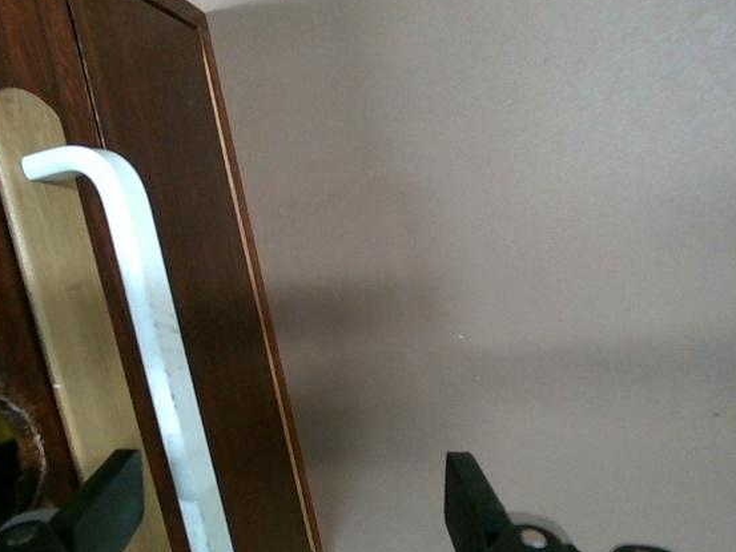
1. how far should the hand go to the side and up or down to be in front of the drawer at (171,240)
Roughly is fine.
left: 6 cm, up: 8 cm
2. Please report the distance between the lens and the drawer at (171,240). Roughly is fine.
23 cm
